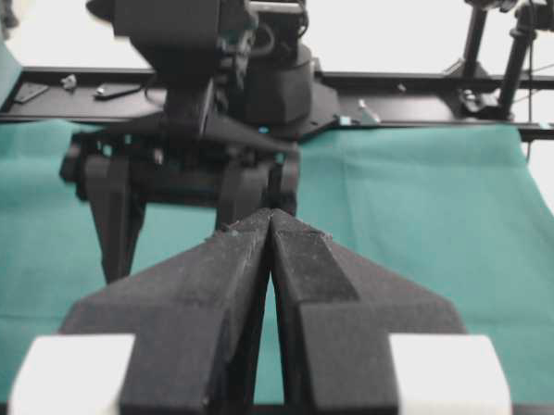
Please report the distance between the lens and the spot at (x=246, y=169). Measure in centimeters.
approx. 31.7 cm
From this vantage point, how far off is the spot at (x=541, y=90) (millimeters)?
approx. 829 mm
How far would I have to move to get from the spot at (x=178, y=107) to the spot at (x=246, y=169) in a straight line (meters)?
approx. 0.049 m
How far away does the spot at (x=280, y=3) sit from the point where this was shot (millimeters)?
approx. 605 mm
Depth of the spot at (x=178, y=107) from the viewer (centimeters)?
approx. 31.5 cm
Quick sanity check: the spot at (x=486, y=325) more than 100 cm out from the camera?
no
